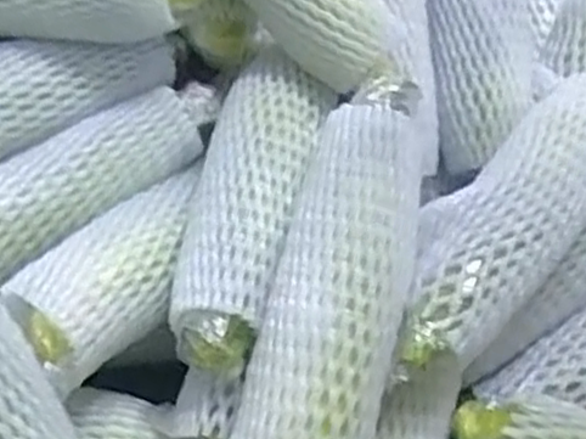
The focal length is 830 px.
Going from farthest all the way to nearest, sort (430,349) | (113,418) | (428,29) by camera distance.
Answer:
(428,29)
(113,418)
(430,349)

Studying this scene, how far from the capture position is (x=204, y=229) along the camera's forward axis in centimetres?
45.1

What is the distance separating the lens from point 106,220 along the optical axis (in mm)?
478

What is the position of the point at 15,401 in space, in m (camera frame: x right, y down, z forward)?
(-0.133, 0.087, 0.405)

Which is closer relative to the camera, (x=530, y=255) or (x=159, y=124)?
(x=530, y=255)

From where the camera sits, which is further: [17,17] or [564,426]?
[17,17]

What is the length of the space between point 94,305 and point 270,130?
141 millimetres

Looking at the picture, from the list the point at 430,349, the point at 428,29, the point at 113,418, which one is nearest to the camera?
the point at 430,349

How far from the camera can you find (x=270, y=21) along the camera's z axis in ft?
1.653

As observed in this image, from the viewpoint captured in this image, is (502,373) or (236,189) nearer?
(236,189)

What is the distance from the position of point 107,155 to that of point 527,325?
10.92 inches

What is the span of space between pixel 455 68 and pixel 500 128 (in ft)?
0.160

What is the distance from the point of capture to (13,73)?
48.9 cm

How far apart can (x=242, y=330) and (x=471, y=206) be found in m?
0.141

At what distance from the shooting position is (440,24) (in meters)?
0.547

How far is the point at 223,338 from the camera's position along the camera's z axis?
429mm

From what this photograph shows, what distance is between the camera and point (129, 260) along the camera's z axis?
0.461 m

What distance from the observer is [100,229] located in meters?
0.470

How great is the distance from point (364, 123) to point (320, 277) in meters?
0.087

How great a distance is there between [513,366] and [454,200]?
0.409 feet

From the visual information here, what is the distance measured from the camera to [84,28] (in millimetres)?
500

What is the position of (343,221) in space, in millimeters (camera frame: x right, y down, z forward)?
(26, 1, 427)

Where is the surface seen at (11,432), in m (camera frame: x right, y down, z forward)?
(-0.133, 0.100, 0.401)
